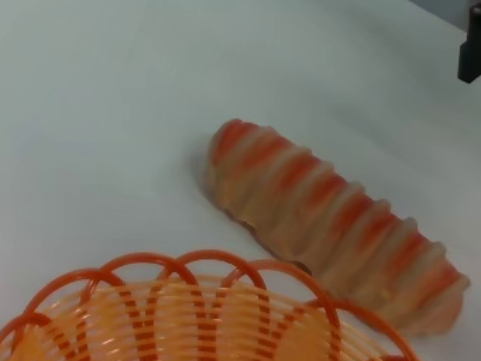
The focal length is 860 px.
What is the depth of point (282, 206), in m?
0.391
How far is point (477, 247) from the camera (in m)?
0.479
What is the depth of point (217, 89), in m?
0.524
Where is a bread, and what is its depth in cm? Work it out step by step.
Pixel: (336, 222)
Opposite edges: (209, 148), (457, 313)
Apparent size = sqrt((457 - 209)^2 + (313 - 148)^2) = 298 px
Actual size ≈ 13.2 cm
Depth = focal length * actual size / apparent size = 860 * 13.2 / 298 = 38.1 cm
